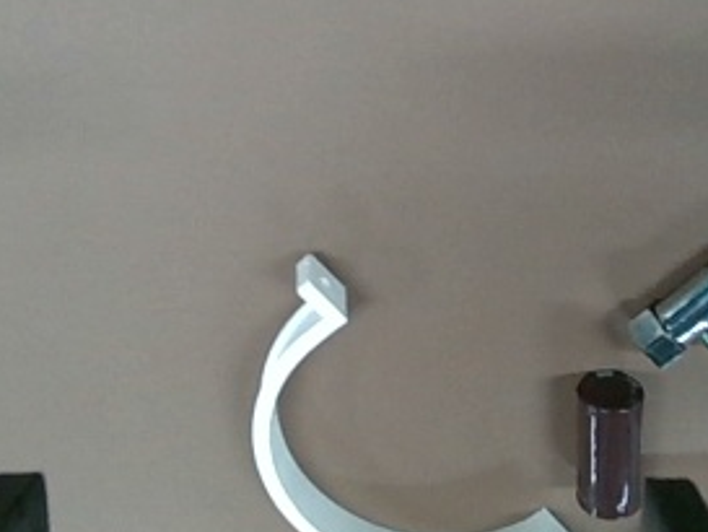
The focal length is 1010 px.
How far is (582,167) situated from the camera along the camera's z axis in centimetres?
41.0

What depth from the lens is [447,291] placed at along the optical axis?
44.2 cm

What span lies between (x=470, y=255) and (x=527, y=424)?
9.2 cm

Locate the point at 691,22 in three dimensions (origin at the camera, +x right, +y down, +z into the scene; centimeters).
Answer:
(13.2, -9.5, 37.8)

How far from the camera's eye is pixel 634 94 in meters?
0.394

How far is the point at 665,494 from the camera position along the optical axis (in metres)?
0.144

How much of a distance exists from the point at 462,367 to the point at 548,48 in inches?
6.00

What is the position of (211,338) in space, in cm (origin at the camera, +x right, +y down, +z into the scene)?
(-6.4, 3.2, 46.2)

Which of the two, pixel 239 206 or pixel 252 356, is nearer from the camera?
pixel 239 206

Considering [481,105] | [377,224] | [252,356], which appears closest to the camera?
[481,105]

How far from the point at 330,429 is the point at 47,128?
0.187m

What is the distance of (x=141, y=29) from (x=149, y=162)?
5.7cm

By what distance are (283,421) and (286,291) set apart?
69 millimetres

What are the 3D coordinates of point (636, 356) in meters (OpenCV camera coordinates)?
(0.127, 0.040, 0.451)

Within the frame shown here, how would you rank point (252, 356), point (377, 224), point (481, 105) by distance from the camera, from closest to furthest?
point (481, 105), point (377, 224), point (252, 356)

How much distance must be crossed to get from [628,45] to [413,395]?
187mm

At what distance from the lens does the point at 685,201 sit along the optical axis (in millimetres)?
414

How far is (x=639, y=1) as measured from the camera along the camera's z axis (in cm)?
37.6

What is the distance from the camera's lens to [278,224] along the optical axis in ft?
1.420

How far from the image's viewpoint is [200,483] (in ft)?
1.647

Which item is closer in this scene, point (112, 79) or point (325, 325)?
point (112, 79)

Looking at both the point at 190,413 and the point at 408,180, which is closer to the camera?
the point at 408,180

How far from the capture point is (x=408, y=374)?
1.524ft
